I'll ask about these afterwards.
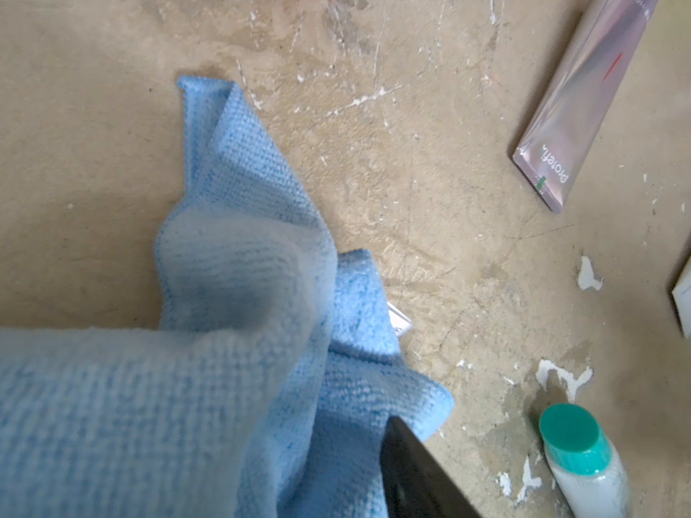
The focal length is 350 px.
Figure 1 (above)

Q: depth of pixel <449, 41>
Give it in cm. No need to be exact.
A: Roughly 19 cm from the viewpoint.
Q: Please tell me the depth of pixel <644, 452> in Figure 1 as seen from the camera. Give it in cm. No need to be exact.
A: I'd estimate 31 cm.
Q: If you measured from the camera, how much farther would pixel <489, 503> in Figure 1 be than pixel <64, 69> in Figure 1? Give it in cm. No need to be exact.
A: That's about 12 cm.
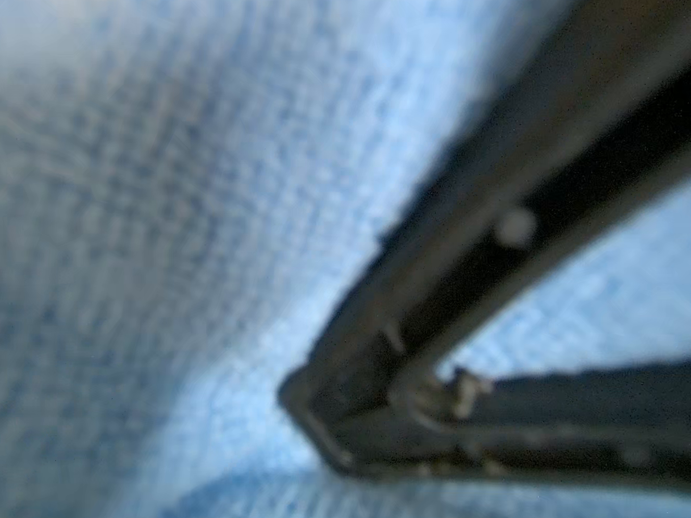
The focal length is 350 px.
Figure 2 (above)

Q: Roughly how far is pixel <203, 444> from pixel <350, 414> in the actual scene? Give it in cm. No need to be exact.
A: Close to 3 cm.
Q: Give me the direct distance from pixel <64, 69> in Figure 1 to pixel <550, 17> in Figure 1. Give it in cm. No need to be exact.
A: Around 28 cm, point to point.
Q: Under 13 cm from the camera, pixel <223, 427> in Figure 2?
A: Yes.
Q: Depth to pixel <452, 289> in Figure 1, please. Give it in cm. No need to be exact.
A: Approximately 19 cm.
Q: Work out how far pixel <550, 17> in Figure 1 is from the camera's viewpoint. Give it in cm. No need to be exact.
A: Its depth is about 24 cm.
